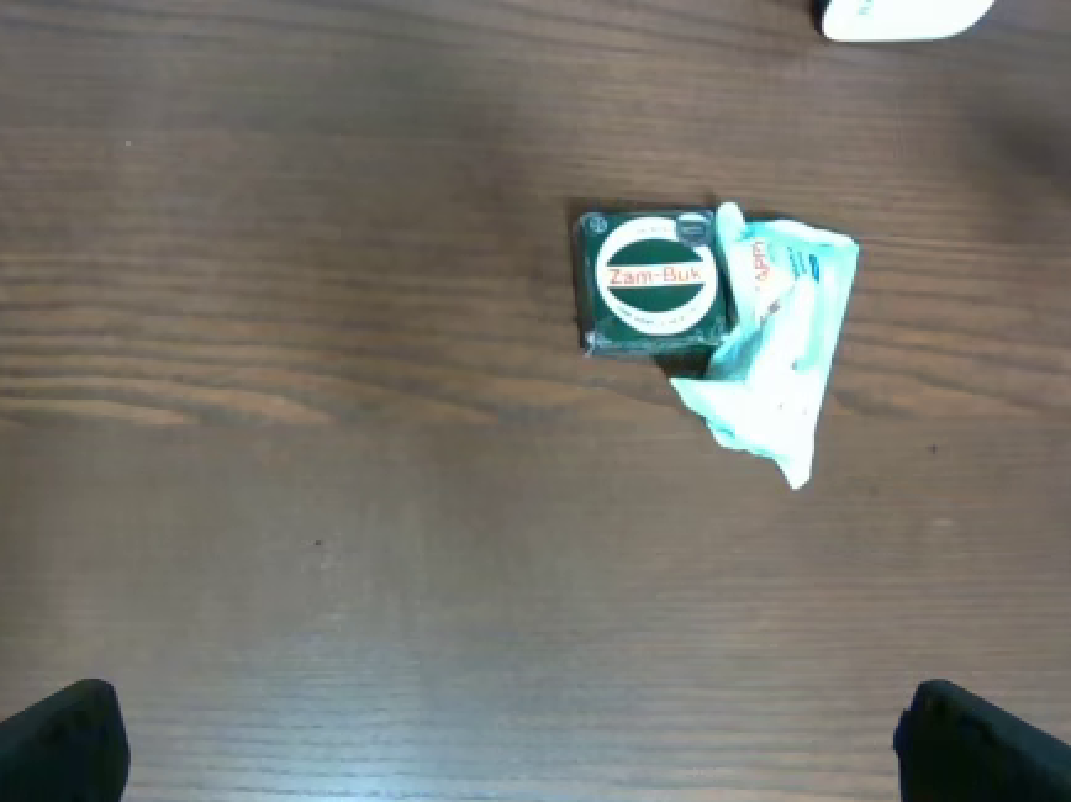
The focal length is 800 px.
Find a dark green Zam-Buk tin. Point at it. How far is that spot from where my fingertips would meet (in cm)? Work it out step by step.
Where the fingertips would meet: at (497, 729), depth ≈ 9.5 cm
Dark green Zam-Buk tin: at (655, 299), depth ≈ 36.1 cm
Forward = object depth − fingertip depth = 36.1 − 9.5 = 26.6 cm
Right of the fingertips ≈ 6.8 cm
Down from the fingertips ≈ -10.0 cm
Distance = √(forward² + right² + down²) = √(26.6² + 6.8² + (-10.0)²) = 29.2 cm
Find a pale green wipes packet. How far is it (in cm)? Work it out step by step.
Position in the image: (758, 396)
Edge pixels: (735, 448), (796, 222)
Span in pixels = √((796 − 735)² + (448 − 222)²) = 234 px
Actual span ≈ 10.9 cm
Depth = focal length × actual span ÷ span in pixels = 800 × 10.9 ÷ 234 = 37.3 cm
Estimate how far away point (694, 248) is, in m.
0.365
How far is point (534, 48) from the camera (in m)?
0.403
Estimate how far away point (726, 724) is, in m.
0.359
